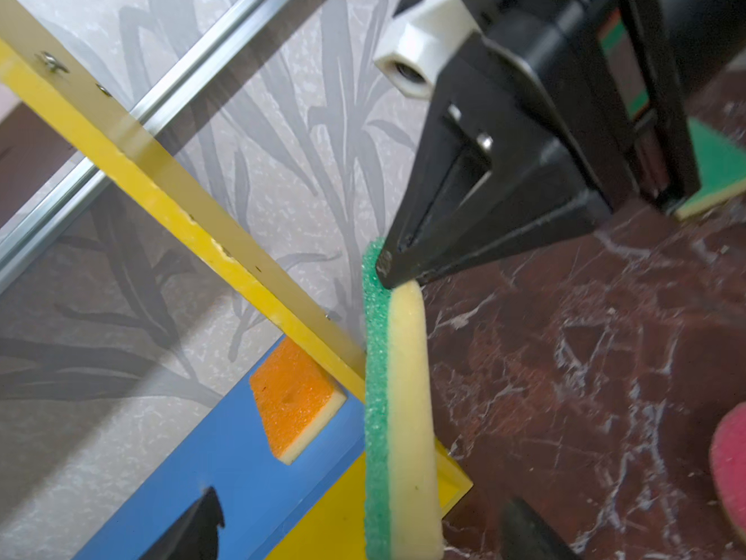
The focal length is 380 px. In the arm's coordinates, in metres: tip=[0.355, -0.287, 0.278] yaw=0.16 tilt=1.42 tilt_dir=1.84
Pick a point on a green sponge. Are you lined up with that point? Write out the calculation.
Green sponge: pixel (403, 531)
Going straight down, the gripper lands at: (399, 554)
Gap right in the picture ~ 0.003 m
Gap up in the picture ~ 0.005 m
Picture right, in the arm's axes = (cos(yaw), sin(yaw)) = (cos(0.16), sin(0.16)) = (0.987, 0.159)
Picture up, in the arm's axes = (-sin(yaw), cos(yaw)) = (-0.159, 0.987)
Move = gap right * picture right + gap up * picture up = 0.003 * (0.987, 0.159) + 0.005 * (-0.159, 0.987) = (0.002, 0.005) m
New position = tip + move = (0.355, -0.287) + (0.002, 0.005) = (0.357, -0.282) m
Length of the move = sqrt(0.002**2 + 0.005**2) = 0.005 m
Lined up (within 0.02 m)? 0.005 < 0.02, so yes
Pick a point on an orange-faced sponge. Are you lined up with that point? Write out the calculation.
Orange-faced sponge: pixel (298, 395)
Going straight down, the gripper lands at: (399, 554)
Gap right in the picture ~ -0.127 m
Gap up in the picture ~ 0.167 m
Picture right, in the arm's axes = (cos(yaw), sin(yaw)) = (cos(0.16), sin(0.16)) = (0.987, 0.159)
Picture up, in the arm's axes = (-sin(yaw), cos(yaw)) = (-0.159, 0.987)
Move = gap right * picture right + gap up * picture up = -0.127 * (0.987, 0.159) + 0.167 * (-0.159, 0.987) = (-0.152, 0.145) m
New position = tip + move = (0.355, -0.287) + (-0.152, 0.145) = (0.203, -0.142) m
Length of the move = sqrt((-0.152)**2 + 0.145**2) = 0.210 m
Lined up (within 0.02 m)? 0.210 >= 0.02, so no
